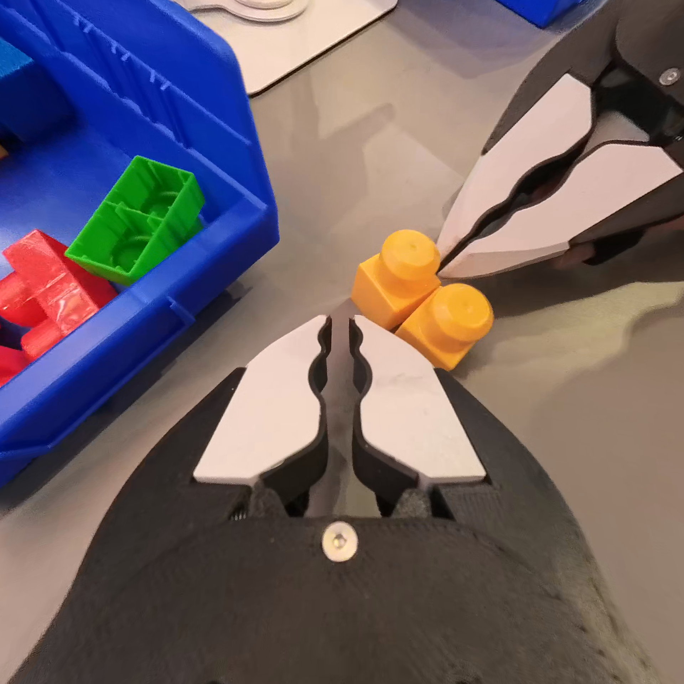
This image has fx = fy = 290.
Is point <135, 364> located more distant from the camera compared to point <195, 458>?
Yep
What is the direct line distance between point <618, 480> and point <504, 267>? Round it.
Roughly 14 cm
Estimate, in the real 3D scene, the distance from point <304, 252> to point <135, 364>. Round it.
Roughly 11 cm
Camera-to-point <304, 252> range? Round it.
Roughly 19 cm
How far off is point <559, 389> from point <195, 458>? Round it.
Roughly 20 cm
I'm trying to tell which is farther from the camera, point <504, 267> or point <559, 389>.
Point <559, 389>
